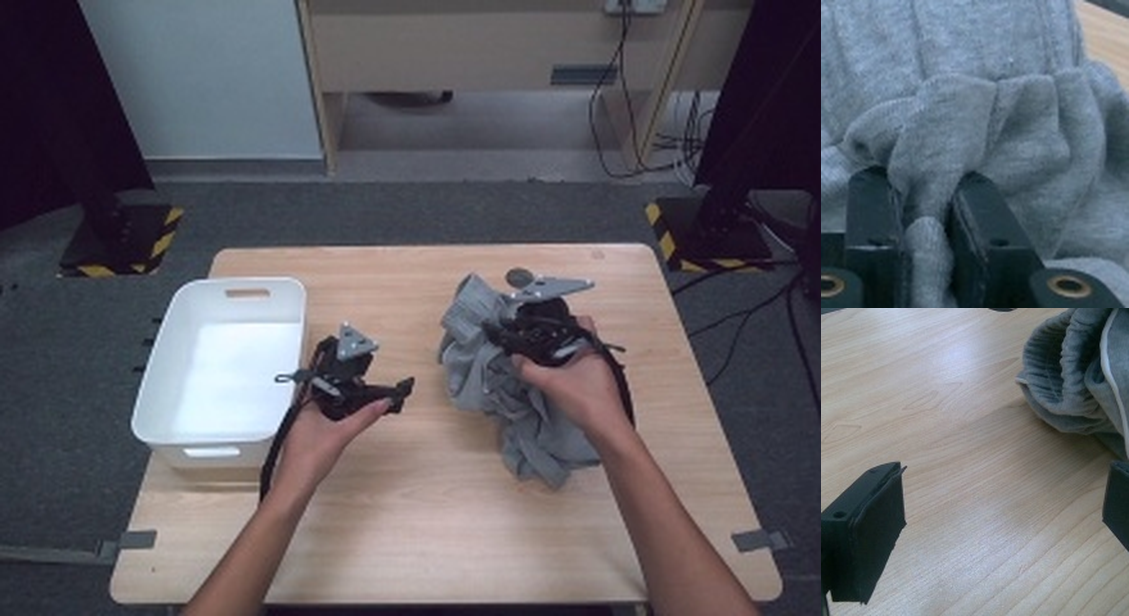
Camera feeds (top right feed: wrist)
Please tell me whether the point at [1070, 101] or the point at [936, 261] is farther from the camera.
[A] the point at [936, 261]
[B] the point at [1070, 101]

[B] the point at [1070, 101]

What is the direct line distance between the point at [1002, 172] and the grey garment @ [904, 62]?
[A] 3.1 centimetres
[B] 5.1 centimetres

[A] 3.1 centimetres

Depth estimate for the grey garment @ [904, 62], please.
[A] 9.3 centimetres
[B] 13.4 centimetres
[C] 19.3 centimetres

[A] 9.3 centimetres

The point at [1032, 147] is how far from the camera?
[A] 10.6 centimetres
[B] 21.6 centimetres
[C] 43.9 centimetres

[A] 10.6 centimetres

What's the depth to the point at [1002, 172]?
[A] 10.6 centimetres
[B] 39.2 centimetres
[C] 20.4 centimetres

[A] 10.6 centimetres

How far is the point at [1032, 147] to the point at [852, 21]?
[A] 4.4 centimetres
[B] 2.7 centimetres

[A] 4.4 centimetres

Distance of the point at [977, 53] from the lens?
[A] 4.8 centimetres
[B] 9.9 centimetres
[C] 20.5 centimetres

[B] 9.9 centimetres

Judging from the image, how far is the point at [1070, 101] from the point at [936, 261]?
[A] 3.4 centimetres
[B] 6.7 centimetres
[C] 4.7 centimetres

[C] 4.7 centimetres

